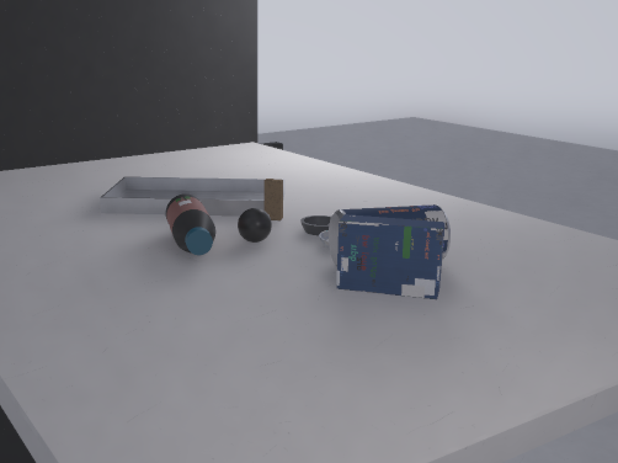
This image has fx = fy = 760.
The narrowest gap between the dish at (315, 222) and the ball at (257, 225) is 4.9 cm.
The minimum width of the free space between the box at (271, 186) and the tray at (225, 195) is 0.6 cm.
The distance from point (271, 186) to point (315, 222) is 7.9 cm.
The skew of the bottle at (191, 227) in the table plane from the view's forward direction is 16 deg.
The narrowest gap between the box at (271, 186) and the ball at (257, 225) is 8.0 cm.
